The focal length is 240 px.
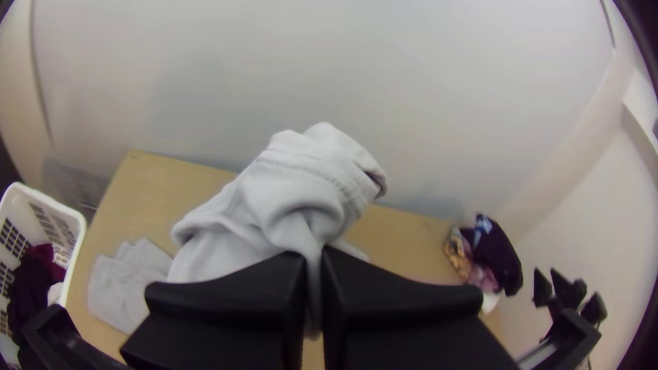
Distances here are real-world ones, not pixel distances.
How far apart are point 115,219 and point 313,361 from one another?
48.1cm

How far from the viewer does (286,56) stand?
0.388 meters

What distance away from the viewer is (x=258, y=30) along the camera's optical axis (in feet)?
1.124

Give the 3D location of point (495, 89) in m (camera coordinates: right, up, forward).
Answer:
(0.484, 0.264, 0.441)

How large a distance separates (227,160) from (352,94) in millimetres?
335

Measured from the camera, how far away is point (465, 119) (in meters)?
0.519

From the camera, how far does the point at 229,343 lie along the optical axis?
0.035m

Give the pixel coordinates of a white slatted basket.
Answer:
[48,203]

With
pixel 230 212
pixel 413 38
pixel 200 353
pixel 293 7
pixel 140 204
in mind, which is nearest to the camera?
pixel 200 353

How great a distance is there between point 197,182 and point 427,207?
75.5cm

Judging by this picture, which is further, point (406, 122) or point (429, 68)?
point (406, 122)

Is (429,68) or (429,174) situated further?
(429,174)

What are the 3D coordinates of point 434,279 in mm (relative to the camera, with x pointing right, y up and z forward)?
(346, -258, 574)

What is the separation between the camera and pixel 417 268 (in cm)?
57.9

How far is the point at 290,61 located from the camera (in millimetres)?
396

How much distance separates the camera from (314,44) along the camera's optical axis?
14.77 inches

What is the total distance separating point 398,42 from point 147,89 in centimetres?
52.4

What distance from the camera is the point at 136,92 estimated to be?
37.9 cm
